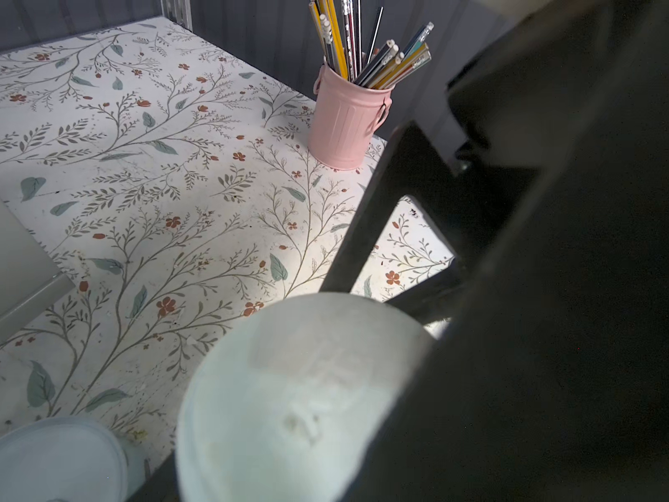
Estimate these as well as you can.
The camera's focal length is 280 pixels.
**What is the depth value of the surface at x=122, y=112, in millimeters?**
Approximately 359 mm.

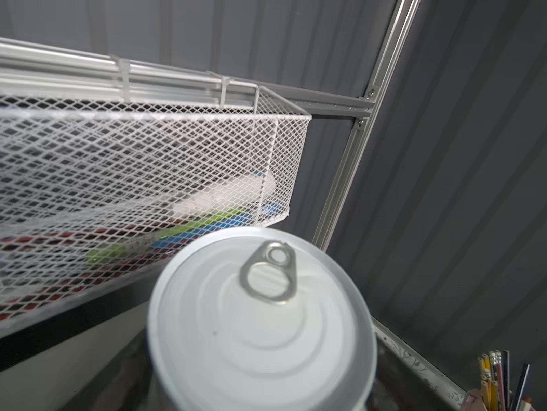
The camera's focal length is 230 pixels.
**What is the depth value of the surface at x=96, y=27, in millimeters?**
Approximately 173 mm.

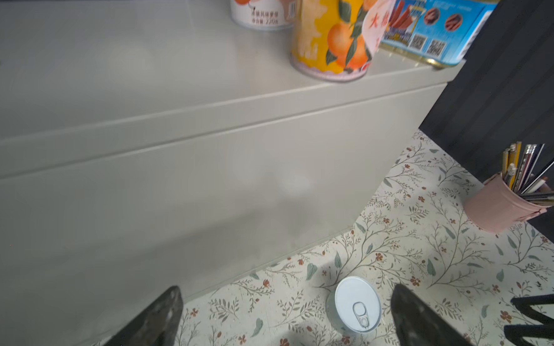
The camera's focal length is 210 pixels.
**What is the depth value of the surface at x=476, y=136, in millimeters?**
Approximately 608 mm.

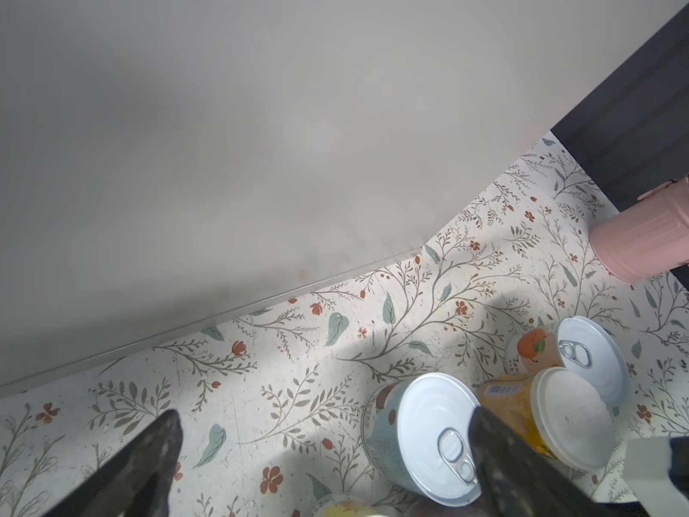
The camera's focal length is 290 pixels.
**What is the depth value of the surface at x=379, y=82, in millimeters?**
Approximately 96 mm.

